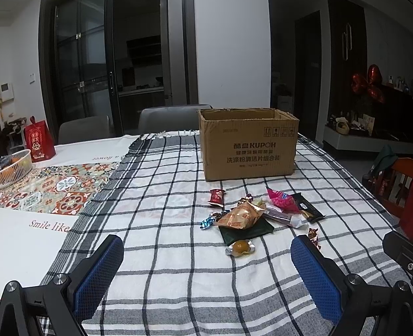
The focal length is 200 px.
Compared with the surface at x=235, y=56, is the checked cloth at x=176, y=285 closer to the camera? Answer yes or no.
Yes
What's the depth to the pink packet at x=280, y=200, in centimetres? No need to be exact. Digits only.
38
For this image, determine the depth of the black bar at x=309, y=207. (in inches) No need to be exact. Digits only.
15
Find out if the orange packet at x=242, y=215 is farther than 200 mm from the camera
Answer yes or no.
Yes
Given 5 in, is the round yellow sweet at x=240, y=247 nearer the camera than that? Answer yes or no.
No
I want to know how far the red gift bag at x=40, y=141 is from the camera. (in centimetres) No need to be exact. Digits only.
71
